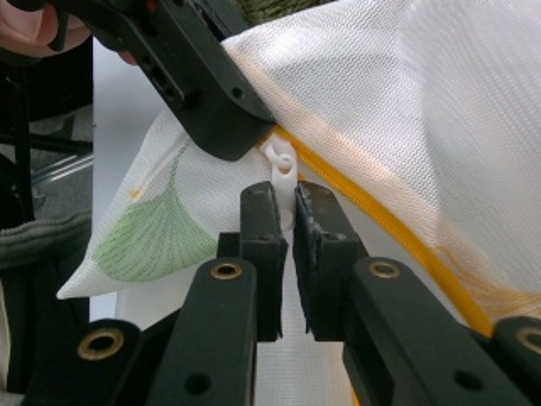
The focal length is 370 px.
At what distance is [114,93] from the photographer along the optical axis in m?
0.264

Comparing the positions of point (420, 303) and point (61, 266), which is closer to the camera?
point (420, 303)

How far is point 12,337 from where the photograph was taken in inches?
9.82

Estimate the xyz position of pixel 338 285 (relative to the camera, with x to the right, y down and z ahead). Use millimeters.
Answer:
(14, 17, 78)

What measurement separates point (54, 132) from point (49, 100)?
128 millimetres

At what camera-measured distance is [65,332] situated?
268mm

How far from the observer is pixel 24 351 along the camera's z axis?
9.79 inches

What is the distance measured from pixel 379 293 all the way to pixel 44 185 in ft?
4.275

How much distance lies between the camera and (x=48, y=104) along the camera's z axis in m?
1.140

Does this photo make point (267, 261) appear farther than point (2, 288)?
No

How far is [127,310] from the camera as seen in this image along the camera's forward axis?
0.547ft

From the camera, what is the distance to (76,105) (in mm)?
1180

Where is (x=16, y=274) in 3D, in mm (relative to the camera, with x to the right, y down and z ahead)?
(-206, 58, 292)

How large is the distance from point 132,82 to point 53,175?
1056 millimetres

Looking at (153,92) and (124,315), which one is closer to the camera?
(124,315)

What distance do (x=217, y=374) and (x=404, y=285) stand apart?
0.037 meters

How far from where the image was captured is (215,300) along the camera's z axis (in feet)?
0.207

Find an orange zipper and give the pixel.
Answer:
(379, 222)
